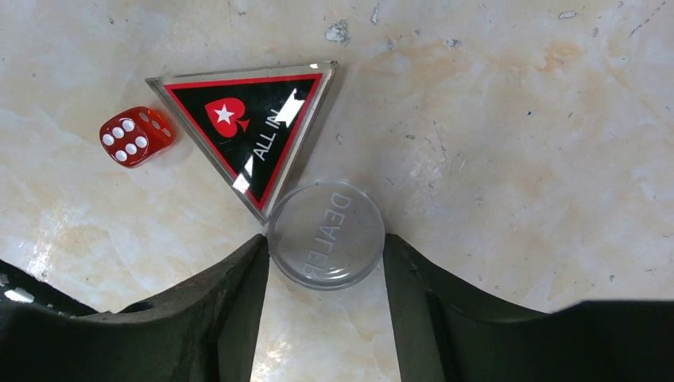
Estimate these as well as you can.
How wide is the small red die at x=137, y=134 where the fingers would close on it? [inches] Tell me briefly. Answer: It measures about 0.9 inches.
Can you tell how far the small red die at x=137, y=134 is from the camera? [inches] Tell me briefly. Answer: About 4.8 inches from the camera.
